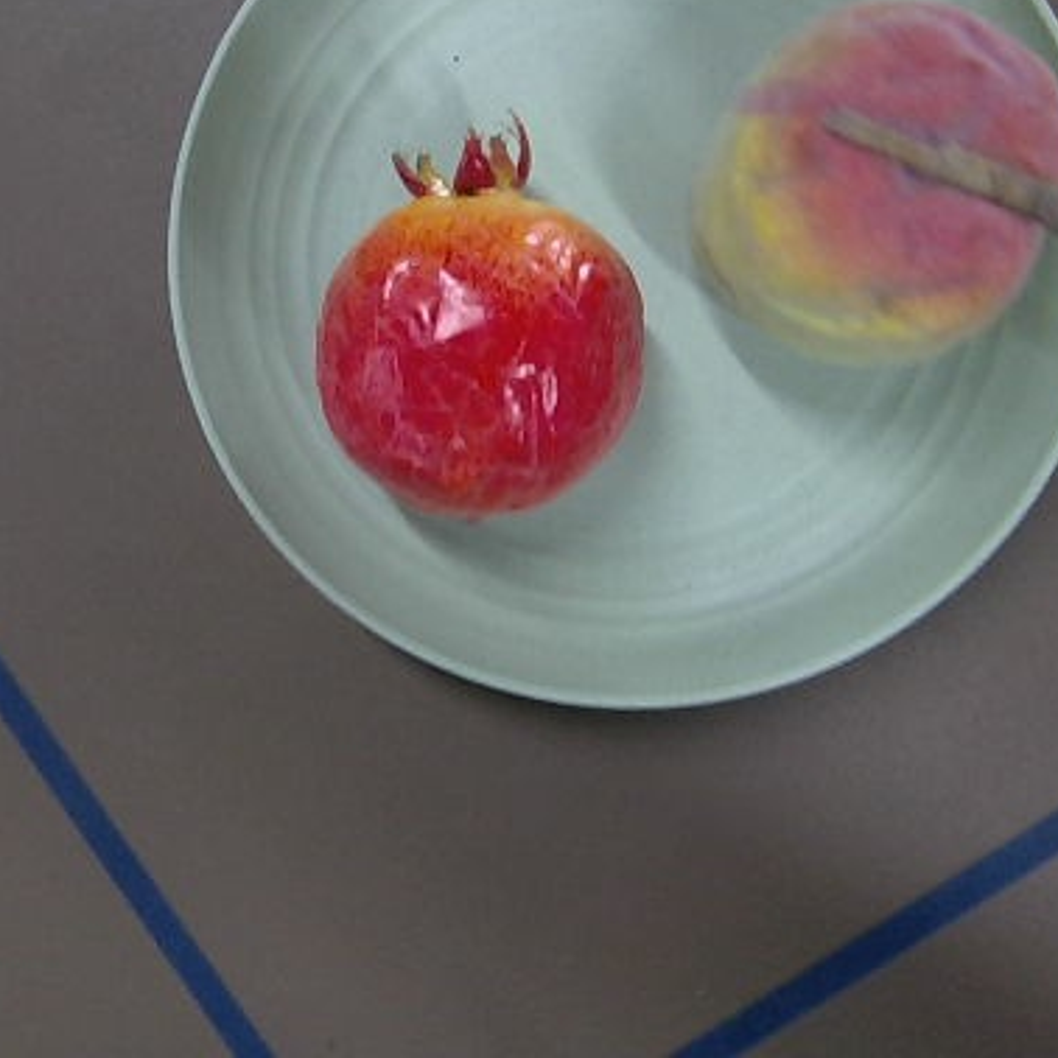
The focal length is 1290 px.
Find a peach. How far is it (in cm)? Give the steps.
Pixel: (885, 188)
Edge pixels: (795, 346), (978, 19)
Span in the image = √((978 − 795)² + (346 − 19)²) = 375 px
True span ≈ 8.1 cm
Distance = focal length × true span / span in the image = 1290 × 8.1 / 375 = 27.9 cm
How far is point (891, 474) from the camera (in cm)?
32.7
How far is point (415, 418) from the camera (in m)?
0.280
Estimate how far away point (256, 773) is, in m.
0.361
